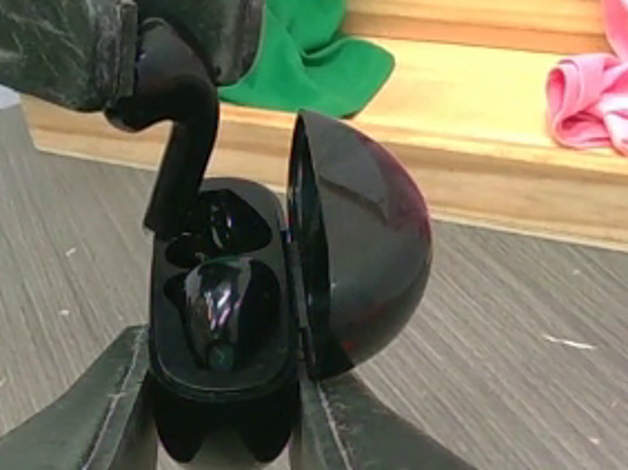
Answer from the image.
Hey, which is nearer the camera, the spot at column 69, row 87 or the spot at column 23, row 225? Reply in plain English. Looking at the spot at column 69, row 87 and the spot at column 23, row 225, the camera sits closer to the spot at column 69, row 87.
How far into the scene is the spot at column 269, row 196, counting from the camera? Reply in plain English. The z-distance from the camera to the spot at column 269, row 196 is 13.8 centimetres.
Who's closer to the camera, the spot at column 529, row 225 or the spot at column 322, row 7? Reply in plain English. Out of the spot at column 529, row 225 and the spot at column 322, row 7, closest to the camera is the spot at column 529, row 225.
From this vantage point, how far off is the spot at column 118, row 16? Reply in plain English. The spot at column 118, row 16 appears at a camera distance of 9.7 centimetres.
